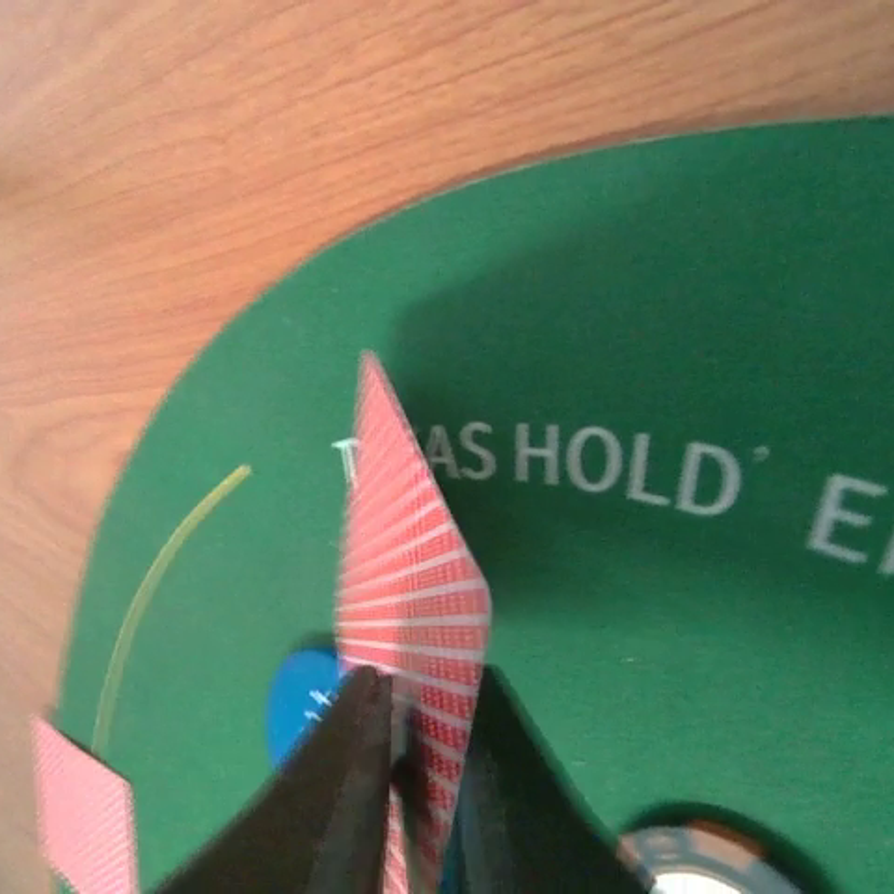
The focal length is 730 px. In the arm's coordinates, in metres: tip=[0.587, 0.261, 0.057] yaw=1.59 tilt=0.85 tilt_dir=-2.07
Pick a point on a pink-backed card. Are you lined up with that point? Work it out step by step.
Pink-backed card: pixel (414, 600)
Going straight down, the gripper lands at: (581, 640)
Gap right in the image ≈ -0.010 m
Gap up in the image ≈ 0.011 m
Image right, in the arm's axes = (cos(yaw), sin(yaw)) = (cos(1.59), sin(1.59)) = (-0.019, 1.000)
Image up, in the arm's axes = (-sin(yaw), cos(yaw)) = (-1.000, -0.019)
Move = gap right × image right + gap up × image up = -0.010 × (-0.019, 1.000) + 0.011 × (-1.000, -0.019) = (-0.011, -0.010) m
Target = tip + move = (0.587, 0.261) + (-0.011, -0.010) = (0.576, 0.251) m
Distance to move = √((-0.011)² + (-0.010)²) = 0.015 m
Lined up (within 0.02 m)? 0.015 < 0.02, so yes
